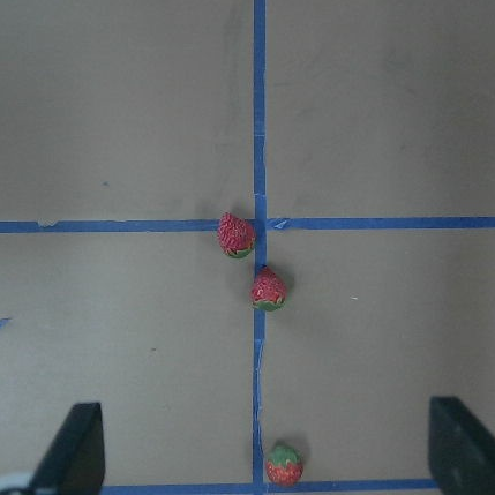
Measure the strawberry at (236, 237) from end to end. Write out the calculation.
Physical size ≈ 3.1 cm
Edge pixels: (218, 229), (252, 245)
Size in the image = sqrt((252 - 218)^2 + (245 - 229)^2) = 38 px
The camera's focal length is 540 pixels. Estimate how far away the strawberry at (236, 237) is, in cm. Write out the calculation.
Depth = focal length * physical size / size in the image = 540 * 3.1 / 38 = 44.1 cm
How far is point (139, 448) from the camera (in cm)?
47.2
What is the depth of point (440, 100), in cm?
45.6
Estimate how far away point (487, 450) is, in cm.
11.6
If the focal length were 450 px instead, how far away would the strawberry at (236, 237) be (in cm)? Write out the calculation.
Depth = focal length * physical size / size in the image = 450 * 3.1 / 38 = 36.7 cm
